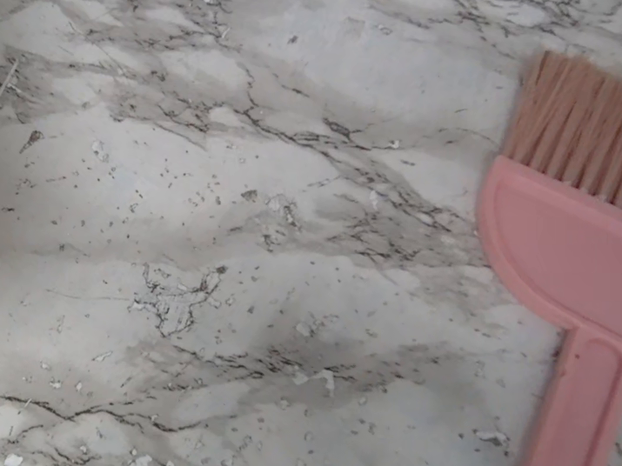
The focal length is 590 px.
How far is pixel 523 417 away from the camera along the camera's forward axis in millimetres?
251

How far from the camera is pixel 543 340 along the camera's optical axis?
0.267m

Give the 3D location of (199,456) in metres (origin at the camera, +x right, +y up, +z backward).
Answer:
(-0.042, -0.078, -0.215)

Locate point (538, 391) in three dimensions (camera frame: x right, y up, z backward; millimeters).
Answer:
(80, -57, -257)

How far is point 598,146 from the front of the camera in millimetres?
299

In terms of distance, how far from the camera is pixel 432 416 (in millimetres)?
243

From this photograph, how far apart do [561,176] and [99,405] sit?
0.699 ft

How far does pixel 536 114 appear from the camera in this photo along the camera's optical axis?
0.993 ft

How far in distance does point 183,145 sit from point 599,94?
0.182 metres

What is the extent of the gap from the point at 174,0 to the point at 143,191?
0.108m

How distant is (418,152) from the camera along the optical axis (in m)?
0.293

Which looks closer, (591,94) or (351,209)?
(351,209)

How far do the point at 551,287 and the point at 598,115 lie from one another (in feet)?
0.261

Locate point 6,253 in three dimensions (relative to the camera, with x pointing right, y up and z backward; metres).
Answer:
(-0.129, -0.008, -0.227)

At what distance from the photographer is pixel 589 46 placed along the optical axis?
338mm

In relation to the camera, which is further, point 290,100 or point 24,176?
point 290,100

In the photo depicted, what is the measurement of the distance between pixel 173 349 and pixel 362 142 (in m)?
0.126

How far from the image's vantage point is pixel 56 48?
0.906ft

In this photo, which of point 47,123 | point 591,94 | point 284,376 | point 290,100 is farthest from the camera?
point 591,94

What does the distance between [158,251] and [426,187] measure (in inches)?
4.74

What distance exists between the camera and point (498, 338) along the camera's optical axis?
0.263m

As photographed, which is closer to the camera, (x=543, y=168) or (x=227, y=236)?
(x=227, y=236)

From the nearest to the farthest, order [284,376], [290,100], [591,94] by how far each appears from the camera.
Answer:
[284,376], [290,100], [591,94]
